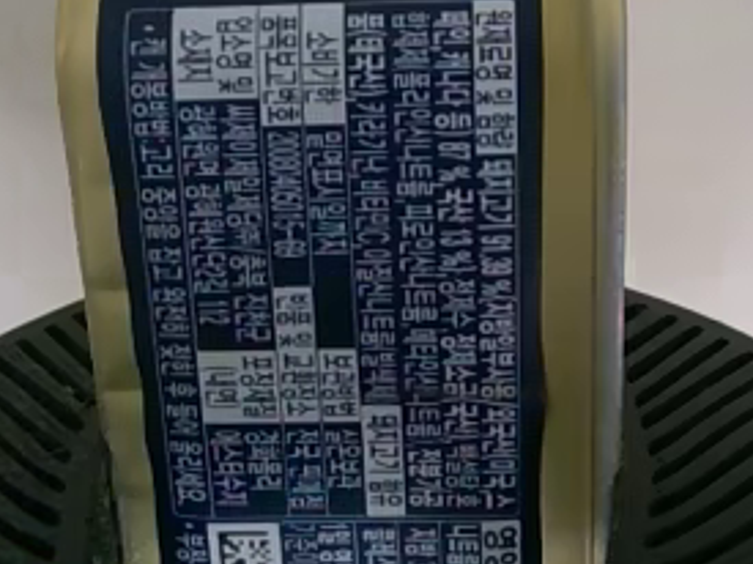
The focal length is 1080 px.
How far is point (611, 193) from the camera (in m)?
0.089
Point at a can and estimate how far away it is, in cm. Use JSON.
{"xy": [346, 135], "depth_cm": 8.7}
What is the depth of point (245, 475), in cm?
9.6
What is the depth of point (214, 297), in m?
0.091
